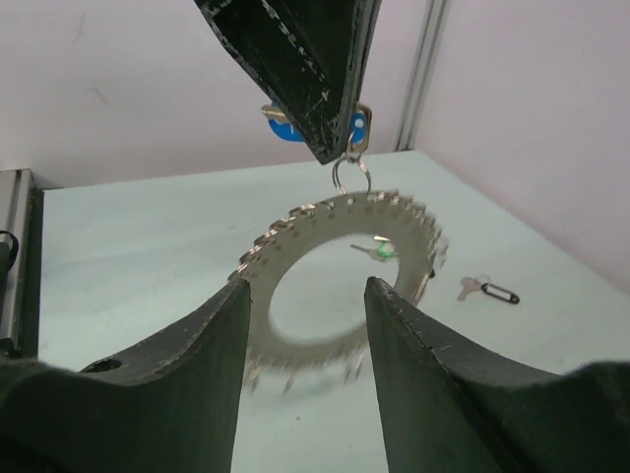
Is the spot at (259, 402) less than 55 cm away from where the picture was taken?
Yes.
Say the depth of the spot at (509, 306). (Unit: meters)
Around 0.534 m.
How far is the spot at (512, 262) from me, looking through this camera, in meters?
0.611 m.
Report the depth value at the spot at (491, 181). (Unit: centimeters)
Looks like 76.4 cm.
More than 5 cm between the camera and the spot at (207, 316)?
Yes.
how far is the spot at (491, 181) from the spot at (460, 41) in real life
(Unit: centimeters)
It comes to 26.3 cm.
